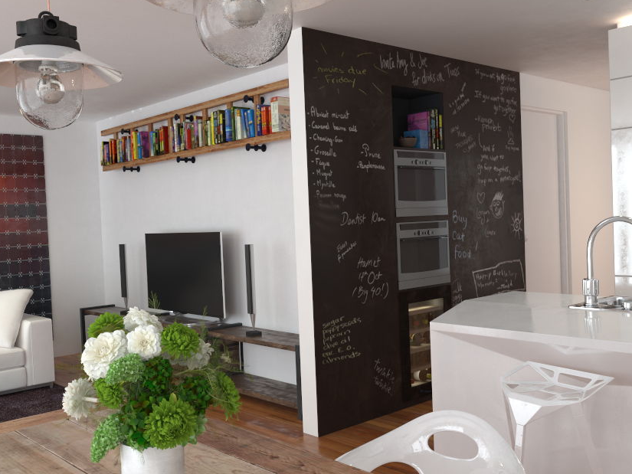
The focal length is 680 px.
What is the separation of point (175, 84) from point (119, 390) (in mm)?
4623

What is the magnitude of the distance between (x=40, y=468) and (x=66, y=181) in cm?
590

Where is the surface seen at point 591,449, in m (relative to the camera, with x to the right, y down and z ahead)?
(0.91, 0.71, 2.28)

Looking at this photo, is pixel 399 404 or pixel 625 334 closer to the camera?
pixel 625 334

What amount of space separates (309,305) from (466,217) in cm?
171

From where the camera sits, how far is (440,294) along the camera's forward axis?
499 cm

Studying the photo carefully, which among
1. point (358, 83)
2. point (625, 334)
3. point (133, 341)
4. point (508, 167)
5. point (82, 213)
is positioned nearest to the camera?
point (133, 341)

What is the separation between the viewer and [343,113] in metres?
4.34

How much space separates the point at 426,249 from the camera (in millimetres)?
4897

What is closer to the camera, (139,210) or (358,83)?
(358,83)

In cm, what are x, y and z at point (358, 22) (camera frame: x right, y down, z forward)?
(26, -128, 408)

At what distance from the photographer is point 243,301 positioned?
18.3 feet

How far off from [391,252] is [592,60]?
238cm

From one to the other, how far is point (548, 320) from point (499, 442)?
93 cm

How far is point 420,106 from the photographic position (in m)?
5.21

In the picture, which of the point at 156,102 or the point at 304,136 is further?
the point at 156,102

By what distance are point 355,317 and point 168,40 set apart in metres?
2.13

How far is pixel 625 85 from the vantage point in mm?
4229

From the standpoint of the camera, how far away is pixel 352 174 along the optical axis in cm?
439

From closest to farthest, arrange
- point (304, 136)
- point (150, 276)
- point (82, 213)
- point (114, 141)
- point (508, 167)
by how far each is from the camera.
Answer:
point (304, 136) < point (508, 167) < point (150, 276) < point (114, 141) < point (82, 213)

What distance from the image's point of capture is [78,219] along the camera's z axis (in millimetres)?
7254

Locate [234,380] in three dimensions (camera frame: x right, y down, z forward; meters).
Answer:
(-0.65, 1.14, 5.34)

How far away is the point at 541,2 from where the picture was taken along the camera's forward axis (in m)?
3.86
